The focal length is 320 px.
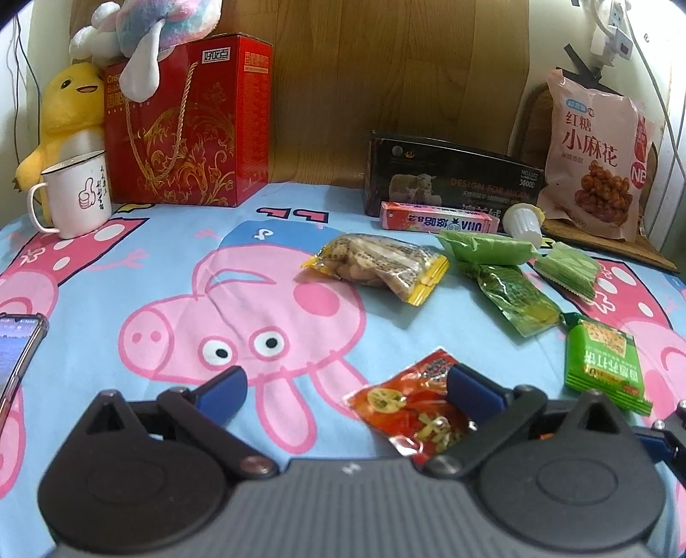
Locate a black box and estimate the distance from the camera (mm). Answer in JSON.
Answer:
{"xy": [450, 176], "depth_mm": 305}

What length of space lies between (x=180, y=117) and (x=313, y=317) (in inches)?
10.75

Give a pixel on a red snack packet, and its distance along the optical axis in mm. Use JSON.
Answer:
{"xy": [407, 408], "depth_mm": 144}

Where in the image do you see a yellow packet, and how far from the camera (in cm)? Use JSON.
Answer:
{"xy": [377, 266], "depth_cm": 20.3}

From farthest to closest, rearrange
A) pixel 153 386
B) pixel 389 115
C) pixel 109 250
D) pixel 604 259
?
1. pixel 389 115
2. pixel 604 259
3. pixel 109 250
4. pixel 153 386

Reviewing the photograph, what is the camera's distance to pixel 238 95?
10.44 inches

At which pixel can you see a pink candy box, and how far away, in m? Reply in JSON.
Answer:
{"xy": [437, 219], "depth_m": 0.302}

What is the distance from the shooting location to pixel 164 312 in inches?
7.18

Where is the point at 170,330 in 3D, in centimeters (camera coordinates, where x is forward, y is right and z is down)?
(17.1, -10.9, 2.0)

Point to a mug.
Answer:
(73,193)

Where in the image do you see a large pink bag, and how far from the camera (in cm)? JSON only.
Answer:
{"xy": [596, 159], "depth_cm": 32.5}

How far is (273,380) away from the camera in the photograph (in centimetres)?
15.4

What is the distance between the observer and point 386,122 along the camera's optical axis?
39.5 centimetres

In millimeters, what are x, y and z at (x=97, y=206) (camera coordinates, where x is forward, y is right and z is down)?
(268, -286, -101)

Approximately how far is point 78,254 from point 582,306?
1.550ft

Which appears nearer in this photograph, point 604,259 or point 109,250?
point 109,250

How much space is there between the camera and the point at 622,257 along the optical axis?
332 mm

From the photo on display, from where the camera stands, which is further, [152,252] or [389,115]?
[389,115]

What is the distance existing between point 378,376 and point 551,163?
419 mm

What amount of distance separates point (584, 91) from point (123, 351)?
0.604 metres

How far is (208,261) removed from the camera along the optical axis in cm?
23.3

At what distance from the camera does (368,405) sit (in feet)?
0.478

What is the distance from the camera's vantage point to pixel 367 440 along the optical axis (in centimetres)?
13.2
